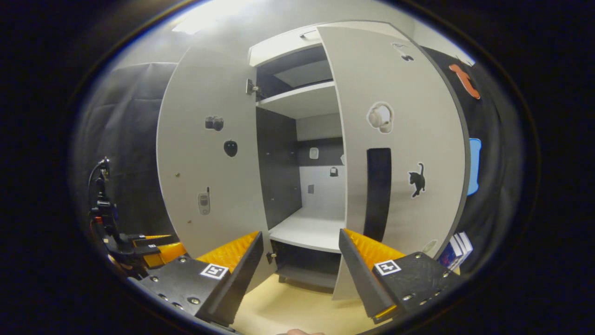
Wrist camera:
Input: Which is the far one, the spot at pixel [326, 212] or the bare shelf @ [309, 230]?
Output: The spot at pixel [326, 212].
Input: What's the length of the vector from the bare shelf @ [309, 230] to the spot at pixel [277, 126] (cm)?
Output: Approximately 40.9cm.
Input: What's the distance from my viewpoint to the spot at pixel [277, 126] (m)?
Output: Approximately 0.487m.
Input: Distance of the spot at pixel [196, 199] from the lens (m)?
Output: Approximately 0.229m.
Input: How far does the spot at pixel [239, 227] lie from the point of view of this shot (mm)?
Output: Approximately 320mm.
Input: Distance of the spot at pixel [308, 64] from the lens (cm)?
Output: Approximately 37.0cm.
